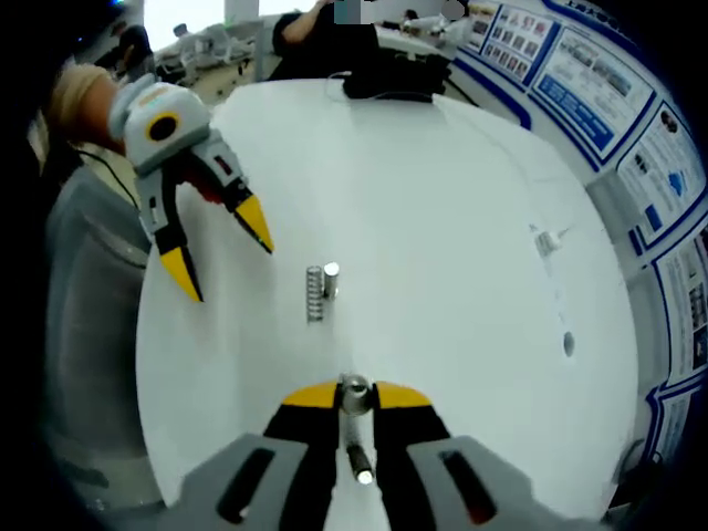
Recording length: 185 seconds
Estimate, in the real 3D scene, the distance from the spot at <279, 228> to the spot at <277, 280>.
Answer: Approximately 6.3 cm.
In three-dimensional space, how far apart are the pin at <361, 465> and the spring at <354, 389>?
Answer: Estimated: 9.0 cm.
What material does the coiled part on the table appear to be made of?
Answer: Metal
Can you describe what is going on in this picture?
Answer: A gripper's fingers hold a small metal part over a white table, where a few small items lie. Another gripper reaches in from the left, and a person in dark clothes is at the far side of the table. Posters or panels line the wall on the right.
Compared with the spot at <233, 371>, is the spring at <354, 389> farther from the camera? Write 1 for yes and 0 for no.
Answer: 0
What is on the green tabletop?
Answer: The tabletop is white, not green.
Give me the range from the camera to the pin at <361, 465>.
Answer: That's 13.4 cm.
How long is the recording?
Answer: 185 seconds
